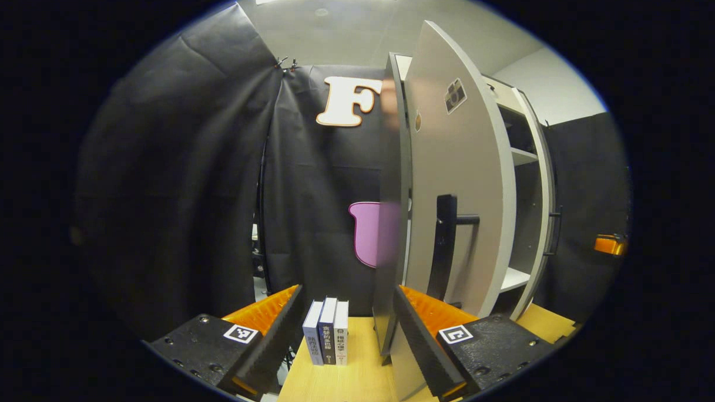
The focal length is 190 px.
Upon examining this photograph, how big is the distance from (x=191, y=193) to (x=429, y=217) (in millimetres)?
532

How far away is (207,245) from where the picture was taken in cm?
39.7

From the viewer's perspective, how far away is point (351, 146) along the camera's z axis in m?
0.675

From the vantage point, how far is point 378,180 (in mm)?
688

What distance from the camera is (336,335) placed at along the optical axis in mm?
354

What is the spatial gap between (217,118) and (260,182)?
1.027 ft

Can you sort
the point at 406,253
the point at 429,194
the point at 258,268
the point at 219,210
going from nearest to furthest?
the point at 429,194, the point at 406,253, the point at 219,210, the point at 258,268

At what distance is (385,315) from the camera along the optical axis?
38.0cm

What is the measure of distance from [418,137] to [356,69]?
2.241 ft

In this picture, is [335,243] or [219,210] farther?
[335,243]

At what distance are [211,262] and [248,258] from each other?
0.481 ft

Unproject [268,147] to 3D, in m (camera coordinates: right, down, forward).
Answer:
(-0.329, -0.230, 0.621)

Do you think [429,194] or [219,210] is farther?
[219,210]

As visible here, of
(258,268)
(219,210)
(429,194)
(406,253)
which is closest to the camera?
(429,194)

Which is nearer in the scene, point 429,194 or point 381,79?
point 429,194

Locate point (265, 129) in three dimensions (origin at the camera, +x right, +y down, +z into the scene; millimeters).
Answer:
(-339, -307, 595)

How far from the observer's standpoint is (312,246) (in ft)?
2.211

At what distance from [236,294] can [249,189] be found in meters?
0.418

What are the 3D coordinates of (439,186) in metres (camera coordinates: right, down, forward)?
(0.110, -0.022, 0.235)

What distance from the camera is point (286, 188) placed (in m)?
0.652

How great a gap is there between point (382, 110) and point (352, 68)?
36.7 centimetres

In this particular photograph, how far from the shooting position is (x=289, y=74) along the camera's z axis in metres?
0.665

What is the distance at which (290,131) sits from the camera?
25.84 inches
